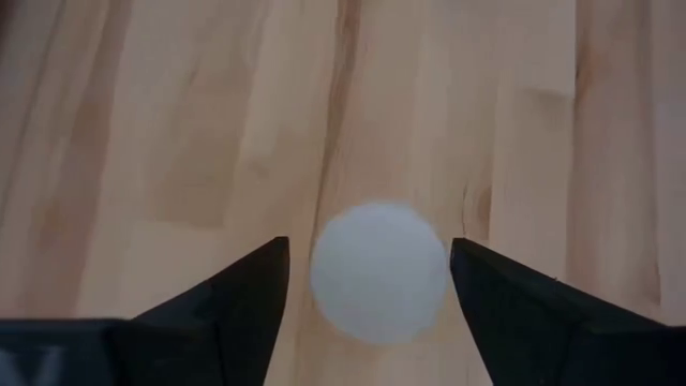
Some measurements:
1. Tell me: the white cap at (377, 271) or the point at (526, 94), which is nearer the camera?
The white cap at (377, 271).
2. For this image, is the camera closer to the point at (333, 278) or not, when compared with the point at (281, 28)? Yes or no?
Yes.
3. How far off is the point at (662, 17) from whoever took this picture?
0.209 m.
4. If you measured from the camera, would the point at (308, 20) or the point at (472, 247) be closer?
The point at (472, 247).
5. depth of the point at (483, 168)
0.189 m.
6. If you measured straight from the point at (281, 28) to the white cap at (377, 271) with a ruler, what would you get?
0.165 m.
